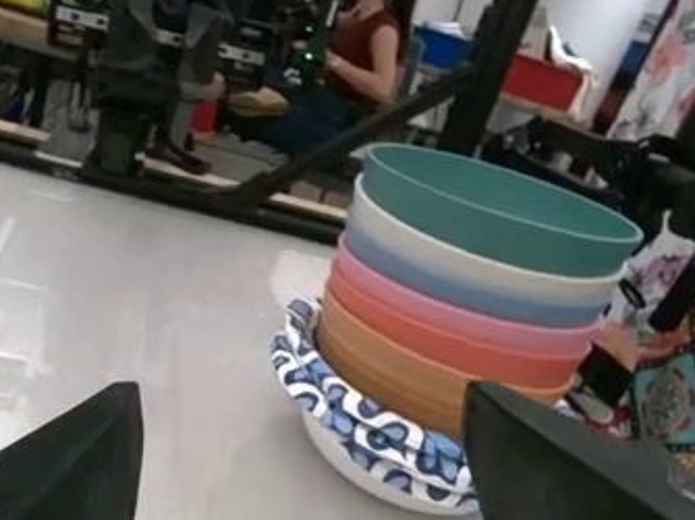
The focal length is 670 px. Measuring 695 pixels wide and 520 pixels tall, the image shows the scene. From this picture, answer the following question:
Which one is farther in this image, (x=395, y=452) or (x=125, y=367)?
(x=125, y=367)

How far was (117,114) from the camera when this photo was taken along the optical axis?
697 mm

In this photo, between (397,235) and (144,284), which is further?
(144,284)

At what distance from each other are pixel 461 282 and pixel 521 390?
0.215 ft

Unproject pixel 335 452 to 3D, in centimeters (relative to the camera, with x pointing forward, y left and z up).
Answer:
(36.2, 0.8, -10.4)

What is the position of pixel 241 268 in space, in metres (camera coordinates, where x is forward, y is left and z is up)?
(0.667, 0.108, -0.008)

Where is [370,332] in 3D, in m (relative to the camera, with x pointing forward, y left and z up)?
(0.361, -0.011, -0.039)

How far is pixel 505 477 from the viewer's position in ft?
0.311

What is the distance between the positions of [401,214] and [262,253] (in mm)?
395

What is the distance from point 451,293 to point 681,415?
2631 millimetres

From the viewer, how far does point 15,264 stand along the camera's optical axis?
0.491 m

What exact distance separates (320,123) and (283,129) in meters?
0.164

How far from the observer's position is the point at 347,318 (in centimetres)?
37.4

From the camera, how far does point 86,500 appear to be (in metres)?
0.074

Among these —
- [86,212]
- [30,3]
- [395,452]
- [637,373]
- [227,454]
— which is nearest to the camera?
[395,452]

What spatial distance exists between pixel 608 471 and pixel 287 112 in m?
2.901

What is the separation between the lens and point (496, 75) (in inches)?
30.48

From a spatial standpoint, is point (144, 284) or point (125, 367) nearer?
point (125, 367)

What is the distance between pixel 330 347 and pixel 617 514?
31.2 centimetres

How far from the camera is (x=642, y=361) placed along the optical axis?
2916mm

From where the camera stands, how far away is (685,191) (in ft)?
2.409

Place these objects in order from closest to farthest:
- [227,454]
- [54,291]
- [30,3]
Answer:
[227,454]
[54,291]
[30,3]

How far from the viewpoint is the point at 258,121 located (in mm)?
2928
